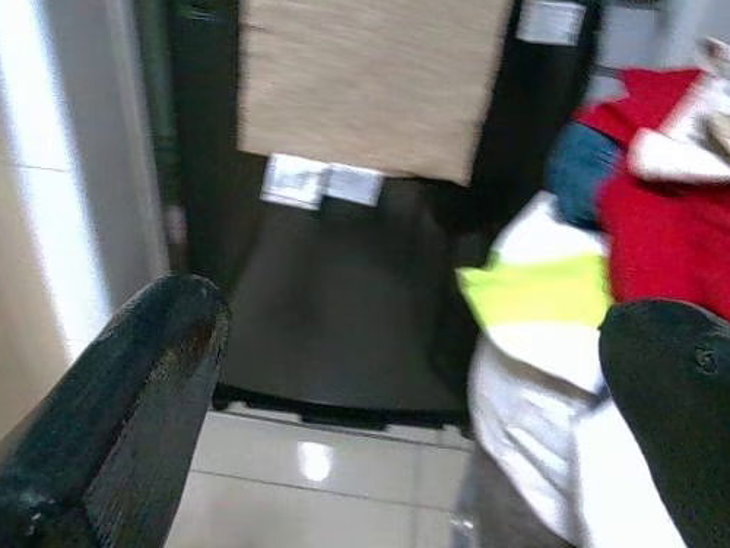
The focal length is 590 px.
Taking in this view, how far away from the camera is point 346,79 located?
692mm

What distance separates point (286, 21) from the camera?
2.190ft

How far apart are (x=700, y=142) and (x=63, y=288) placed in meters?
0.757

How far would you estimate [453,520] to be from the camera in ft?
3.045

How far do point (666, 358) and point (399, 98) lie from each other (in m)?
0.652

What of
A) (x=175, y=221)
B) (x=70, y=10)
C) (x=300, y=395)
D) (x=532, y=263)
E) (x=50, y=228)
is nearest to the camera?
(x=532, y=263)

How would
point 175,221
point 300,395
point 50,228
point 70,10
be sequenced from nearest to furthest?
1. point 70,10
2. point 50,228
3. point 175,221
4. point 300,395

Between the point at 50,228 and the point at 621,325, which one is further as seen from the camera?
the point at 50,228

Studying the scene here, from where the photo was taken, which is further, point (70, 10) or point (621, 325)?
point (70, 10)

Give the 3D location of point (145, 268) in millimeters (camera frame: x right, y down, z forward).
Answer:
(-324, -9, 874)

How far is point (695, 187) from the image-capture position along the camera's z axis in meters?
0.337

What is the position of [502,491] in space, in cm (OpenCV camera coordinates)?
(11.1, 17.5, 48.1)

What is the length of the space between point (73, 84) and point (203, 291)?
67.2 cm

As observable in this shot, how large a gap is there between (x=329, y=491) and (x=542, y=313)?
0.687 meters

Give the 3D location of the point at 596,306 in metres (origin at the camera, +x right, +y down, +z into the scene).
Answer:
(0.143, 0.020, 0.367)

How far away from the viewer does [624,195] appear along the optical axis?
36.8cm

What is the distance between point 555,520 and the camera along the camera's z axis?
1.383 ft

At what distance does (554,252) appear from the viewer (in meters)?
0.414

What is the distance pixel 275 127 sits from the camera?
0.741 meters

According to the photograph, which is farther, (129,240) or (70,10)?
(129,240)

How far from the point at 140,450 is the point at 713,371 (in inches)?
2.74

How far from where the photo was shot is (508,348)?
0.389 meters

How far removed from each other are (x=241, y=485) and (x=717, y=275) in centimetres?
83.9
